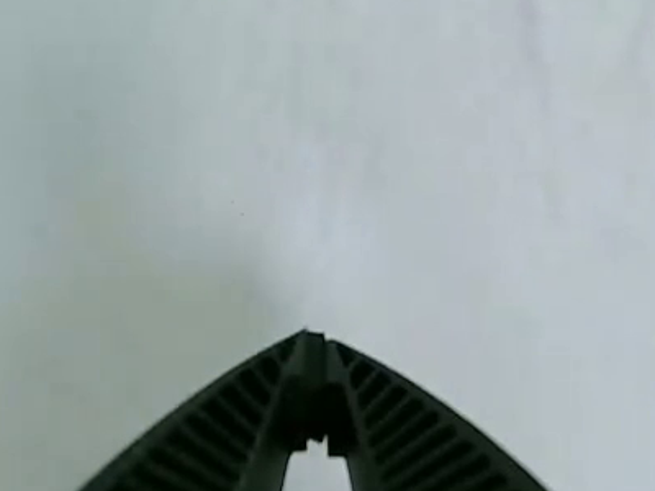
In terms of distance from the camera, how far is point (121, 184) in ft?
0.654

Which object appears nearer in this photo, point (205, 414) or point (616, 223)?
point (205, 414)

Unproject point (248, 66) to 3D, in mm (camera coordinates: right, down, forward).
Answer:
(-21, -48, 198)

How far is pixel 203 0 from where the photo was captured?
0.206 meters

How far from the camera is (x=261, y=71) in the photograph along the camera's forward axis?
0.644 ft

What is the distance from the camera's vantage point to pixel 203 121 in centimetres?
19.7

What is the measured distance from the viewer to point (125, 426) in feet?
0.605

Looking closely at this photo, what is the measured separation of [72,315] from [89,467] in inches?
1.51

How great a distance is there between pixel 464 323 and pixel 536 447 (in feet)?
0.102

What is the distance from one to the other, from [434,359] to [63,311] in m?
0.097

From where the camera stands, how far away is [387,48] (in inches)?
7.43

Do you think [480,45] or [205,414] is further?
[480,45]

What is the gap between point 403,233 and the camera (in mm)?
177

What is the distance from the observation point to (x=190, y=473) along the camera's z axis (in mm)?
95

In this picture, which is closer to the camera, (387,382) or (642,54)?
(387,382)

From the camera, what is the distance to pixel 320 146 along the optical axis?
187mm

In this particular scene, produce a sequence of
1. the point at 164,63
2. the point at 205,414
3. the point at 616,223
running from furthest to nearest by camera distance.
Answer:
the point at 164,63, the point at 616,223, the point at 205,414

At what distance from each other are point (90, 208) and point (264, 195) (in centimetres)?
4.8

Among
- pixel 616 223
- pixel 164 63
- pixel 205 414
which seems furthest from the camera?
pixel 164 63

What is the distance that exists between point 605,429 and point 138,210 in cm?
12.6

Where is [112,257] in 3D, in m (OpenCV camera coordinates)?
(-0.056, 0.003, 0.195)

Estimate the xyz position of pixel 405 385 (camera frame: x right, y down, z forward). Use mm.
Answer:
(12, 21, 112)

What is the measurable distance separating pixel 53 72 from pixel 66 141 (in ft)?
0.071
